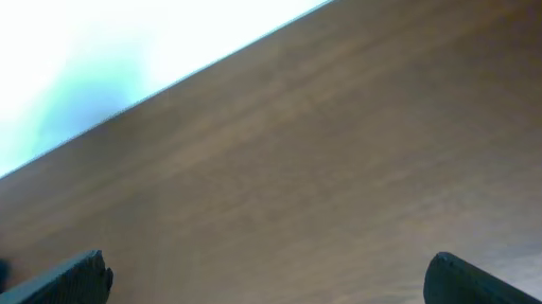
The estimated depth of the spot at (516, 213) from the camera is 0.394 meters.
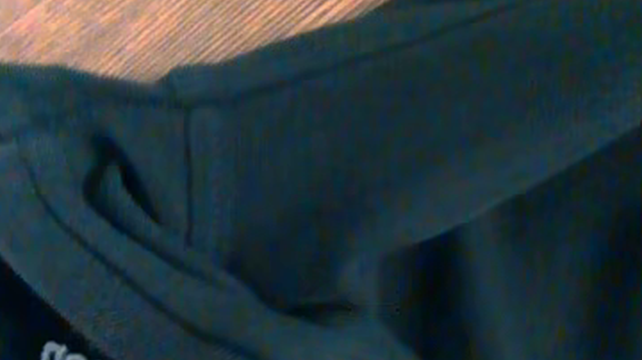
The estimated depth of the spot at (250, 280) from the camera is 0.125 meters.
